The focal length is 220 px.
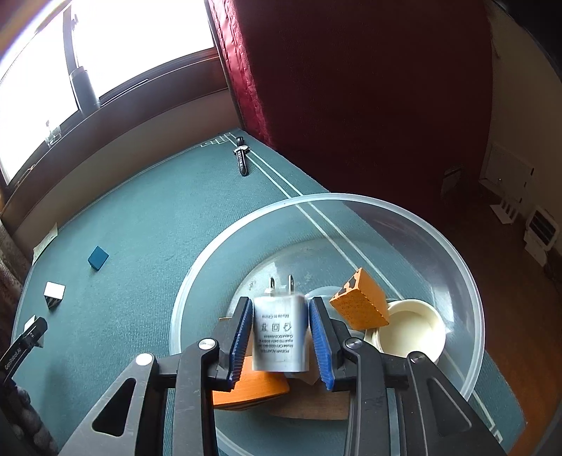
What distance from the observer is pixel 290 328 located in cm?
10.3

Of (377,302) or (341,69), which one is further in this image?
(341,69)

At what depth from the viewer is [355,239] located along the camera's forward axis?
0.203 meters

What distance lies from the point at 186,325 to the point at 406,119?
68.5cm

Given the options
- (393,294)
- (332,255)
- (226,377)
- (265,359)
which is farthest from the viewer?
(332,255)

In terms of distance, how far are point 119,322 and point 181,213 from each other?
172 mm

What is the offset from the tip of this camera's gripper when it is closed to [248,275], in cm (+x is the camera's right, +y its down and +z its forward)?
(-3.2, -1.0, 6.5)

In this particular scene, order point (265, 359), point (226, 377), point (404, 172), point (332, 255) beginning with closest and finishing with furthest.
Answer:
point (226, 377), point (265, 359), point (332, 255), point (404, 172)

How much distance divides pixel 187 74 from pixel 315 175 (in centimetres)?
45.7

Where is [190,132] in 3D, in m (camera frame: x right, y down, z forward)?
(-0.262, -0.325, 0.513)

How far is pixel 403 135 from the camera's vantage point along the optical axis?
499 millimetres

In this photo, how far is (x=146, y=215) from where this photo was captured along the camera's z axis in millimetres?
301

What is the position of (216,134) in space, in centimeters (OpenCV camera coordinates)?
(-19.3, -32.8, 54.6)

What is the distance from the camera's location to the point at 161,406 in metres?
0.054

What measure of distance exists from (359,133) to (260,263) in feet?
1.392

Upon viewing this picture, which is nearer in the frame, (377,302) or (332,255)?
(377,302)

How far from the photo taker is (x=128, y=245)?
0.258 metres

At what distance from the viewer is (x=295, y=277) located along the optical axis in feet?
0.607

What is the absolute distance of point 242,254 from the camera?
0.194m

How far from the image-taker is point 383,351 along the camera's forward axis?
11.6cm

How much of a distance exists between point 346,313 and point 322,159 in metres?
0.401

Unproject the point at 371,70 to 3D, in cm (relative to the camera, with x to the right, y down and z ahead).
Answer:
(20.4, -40.5, 34.1)

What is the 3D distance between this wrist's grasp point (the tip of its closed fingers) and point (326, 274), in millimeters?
65

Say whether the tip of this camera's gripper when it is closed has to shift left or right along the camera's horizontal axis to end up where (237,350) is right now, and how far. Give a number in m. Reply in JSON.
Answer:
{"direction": "left", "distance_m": 0.019}

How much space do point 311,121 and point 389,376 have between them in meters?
0.443

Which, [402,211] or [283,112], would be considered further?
[283,112]

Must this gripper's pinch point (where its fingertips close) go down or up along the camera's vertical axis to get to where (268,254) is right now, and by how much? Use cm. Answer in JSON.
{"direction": "up", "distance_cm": 3.0}
